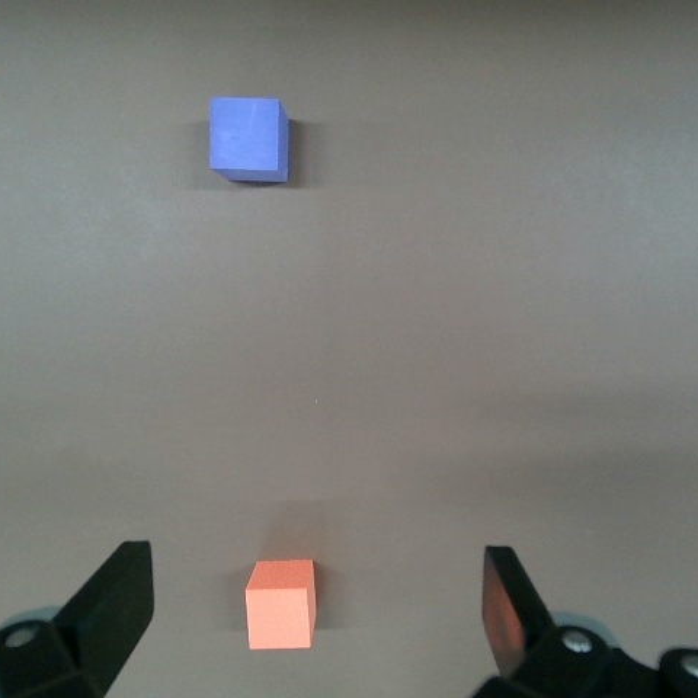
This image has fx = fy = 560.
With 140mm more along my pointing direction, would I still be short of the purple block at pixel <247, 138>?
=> yes
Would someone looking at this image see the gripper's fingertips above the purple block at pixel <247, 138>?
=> No.
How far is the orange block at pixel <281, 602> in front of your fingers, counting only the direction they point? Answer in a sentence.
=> For the fingertips to be even with the orange block at pixel <281, 602>, the arm must advance 0.353m.
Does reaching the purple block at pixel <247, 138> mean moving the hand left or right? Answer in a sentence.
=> Aligning the TCP with the purple block at pixel <247, 138> requires a shift to the left.
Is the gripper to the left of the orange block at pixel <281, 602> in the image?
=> no
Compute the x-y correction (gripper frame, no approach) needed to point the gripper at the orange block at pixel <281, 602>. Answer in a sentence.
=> In the gripper frame, pointing the fingers straight at the orange block at pixel <281, 602> calls for a shift of 0.062m to the left and 0.225m down.
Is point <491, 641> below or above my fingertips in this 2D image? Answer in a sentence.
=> Point <491, 641> appears below the fingertips in the 2D image.
